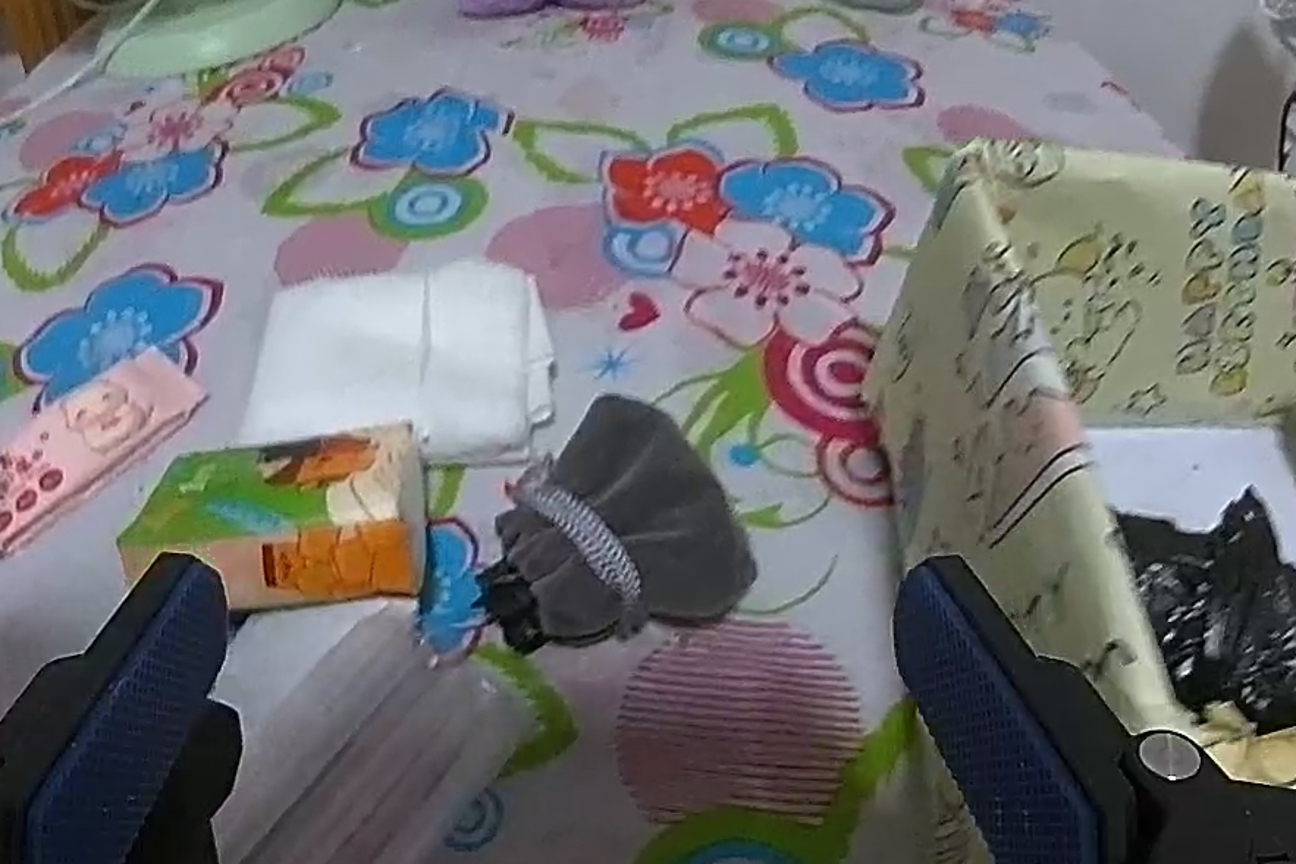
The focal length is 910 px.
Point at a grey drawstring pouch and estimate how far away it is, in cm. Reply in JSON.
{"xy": [633, 525], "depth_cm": 19.4}
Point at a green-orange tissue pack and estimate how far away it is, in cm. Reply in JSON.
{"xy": [278, 518], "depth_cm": 19.6}
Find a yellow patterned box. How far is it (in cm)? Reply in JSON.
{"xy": [1007, 342], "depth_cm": 14.8}
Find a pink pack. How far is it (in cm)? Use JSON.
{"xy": [72, 452], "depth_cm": 25.5}
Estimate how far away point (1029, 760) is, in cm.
7.4
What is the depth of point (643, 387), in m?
0.280
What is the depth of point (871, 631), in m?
0.207
